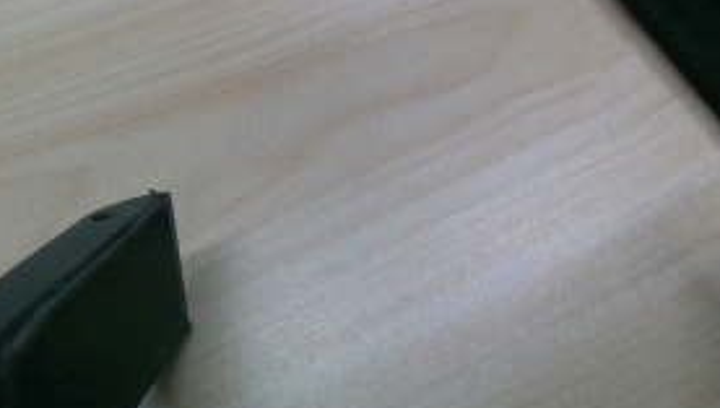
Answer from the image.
Looking at this photo, would you say the spot at 479,68 is nearer to the camera than the spot at 128,365?
a: Yes b: No
b

Estimate the distance between the camera and the spot at 326,365.
a: 3.9 inches b: 7.6 inches c: 29.8 inches d: 15.1 inches
a

I'm wondering how far the spot at 586,105 is from the spot at 326,365.
a: 8.8 inches b: 2.9 inches c: 5.1 inches d: 1.7 inches
b

Please estimate how far the spot at 466,9 lies from the spot at 375,318.
a: 1.0 inches b: 3.0 inches c: 0.6 inches d: 1.8 inches
b

If you measured straight from the spot at 479,68 to the spot at 128,365 with a ruler, what would you get?
a: 2.1 inches b: 3.5 inches
b

how far away is the spot at 586,105 from the camera in this shot
a: 4.6 inches b: 2.2 inches c: 1.0 inches
a

camera to the spot at 375,318 distance pls
a: 8.4 inches b: 4.0 inches
b

Find the distance between the spot at 466,9 and the camera.
a: 9.6 inches b: 5.1 inches
b

